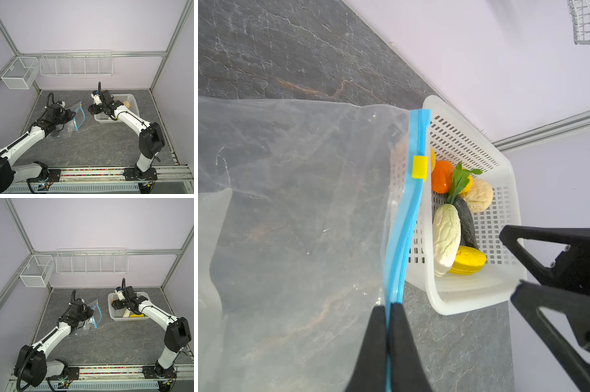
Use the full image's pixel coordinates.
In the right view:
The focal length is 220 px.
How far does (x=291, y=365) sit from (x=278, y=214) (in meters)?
0.14

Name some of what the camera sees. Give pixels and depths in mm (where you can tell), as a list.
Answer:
- clear zip-top bag (268, 203)
- white perforated basket (466, 301): 286 mm
- yellow slider (420, 167)
- light-blue zipper (403, 237): 108 mm

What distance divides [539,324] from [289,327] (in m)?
0.22

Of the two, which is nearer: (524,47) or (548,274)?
(548,274)

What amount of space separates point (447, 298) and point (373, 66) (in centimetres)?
36.6

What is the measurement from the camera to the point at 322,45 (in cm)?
31.2

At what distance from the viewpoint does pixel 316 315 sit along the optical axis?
249 mm

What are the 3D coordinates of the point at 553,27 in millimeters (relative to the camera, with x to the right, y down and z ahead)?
(310, -307, 442)

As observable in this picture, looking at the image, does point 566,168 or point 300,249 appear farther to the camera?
point 566,168

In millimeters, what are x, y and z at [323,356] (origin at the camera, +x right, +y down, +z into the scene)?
(-80, 170, 248)

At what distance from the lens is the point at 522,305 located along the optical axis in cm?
14.3

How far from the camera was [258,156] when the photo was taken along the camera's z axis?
0.23 meters

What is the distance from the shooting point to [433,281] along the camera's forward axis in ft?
0.79

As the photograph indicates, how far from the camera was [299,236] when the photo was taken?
24.7 centimetres

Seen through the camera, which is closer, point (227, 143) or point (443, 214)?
point (227, 143)

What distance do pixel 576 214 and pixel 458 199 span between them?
43.5 cm

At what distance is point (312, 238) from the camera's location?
10.16 inches

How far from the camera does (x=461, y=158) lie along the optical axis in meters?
0.46
